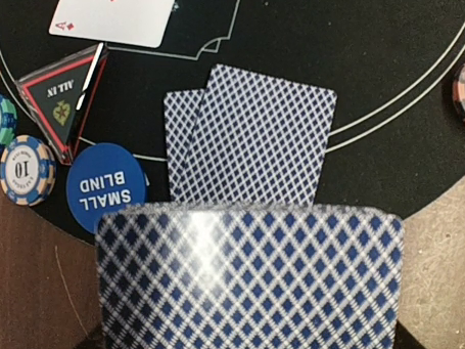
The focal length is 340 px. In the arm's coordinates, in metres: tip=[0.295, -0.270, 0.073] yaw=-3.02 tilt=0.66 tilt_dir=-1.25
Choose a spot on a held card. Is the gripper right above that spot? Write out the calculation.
Held card: at (247, 286)
Spot straight below the gripper: (249, 305)
Offset right in the picture ≈ 0.007 m
Offset up in the picture ≈ 0.017 m
Picture right, in the arm's axes = (cos(yaw), sin(yaw)) = (cos(-3.02), sin(-3.02)) = (-0.993, -0.121)
Picture up, in the arm's axes = (-sin(yaw), cos(yaw)) = (0.121, -0.993)
Move = offset right × picture right + offset up × picture up = 0.007 × (-0.993, -0.121) + 0.017 × (0.121, -0.993) = (-0.005, -0.018) m
New position = tip + move = (0.295, -0.270) + (-0.005, -0.018) = (0.290, -0.288) m
Length of the move = √((-0.005)² + (-0.018)²) = 0.019 m
Lined up (within 0.02 m)? 0.019 < 0.02, so yes
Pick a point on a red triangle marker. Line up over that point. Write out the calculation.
Red triangle marker: at (64, 99)
Spot straight below the gripper: (249, 305)
Offset right in the picture ≈ -0.114 m
Offset up in the picture ≈ 0.084 m
Picture right, in the arm's axes = (cos(yaw), sin(yaw)) = (cos(-3.02), sin(-3.02)) = (-0.993, -0.121)
Picture up, in the arm's axes = (-sin(yaw), cos(yaw)) = (0.121, -0.993)
Move = offset right × picture right + offset up × picture up = -0.114 × (-0.993, -0.121) + 0.084 × (0.121, -0.993) = (0.123, -0.070) m
New position = tip + move = (0.295, -0.270) + (0.123, -0.070) = (0.418, -0.340) m
Length of the move = √(0.123² + (-0.070)²) = 0.142 m
Lined up already (within 0.02 m)? 0.142 ≥ 0.02, so no
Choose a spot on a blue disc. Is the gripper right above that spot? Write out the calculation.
Blue disc: at (105, 183)
Spot straight below the gripper: (249, 305)
Offset right in the picture ≈ -0.083 m
Offset up in the picture ≈ 0.038 m
Picture right, in the arm's axes = (cos(yaw), sin(yaw)) = (cos(-3.02), sin(-3.02)) = (-0.993, -0.121)
Picture up, in the arm's axes = (-sin(yaw), cos(yaw)) = (0.121, -0.993)
Move = offset right × picture right + offset up × picture up = -0.083 × (-0.993, -0.121) + 0.038 × (0.121, -0.993) = (0.087, -0.028) m
New position = tip + move = (0.295, -0.270) + (0.087, -0.028) = (0.382, -0.298) m
Length of the move = √(0.087² + (-0.028)²) = 0.091 m
Lined up (within 0.02 m)? 0.091 ≥ 0.02, so no
